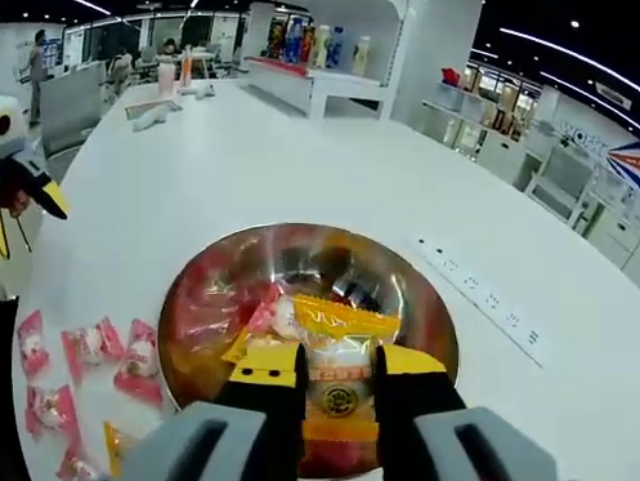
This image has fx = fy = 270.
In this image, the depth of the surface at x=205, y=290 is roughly 0.190 meters.
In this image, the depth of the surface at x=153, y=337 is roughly 0.200 meters.
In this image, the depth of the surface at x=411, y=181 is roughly 0.586 meters.
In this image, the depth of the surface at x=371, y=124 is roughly 0.945 meters.
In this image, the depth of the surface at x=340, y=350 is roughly 0.106 meters.
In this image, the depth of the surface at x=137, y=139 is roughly 0.550 meters.
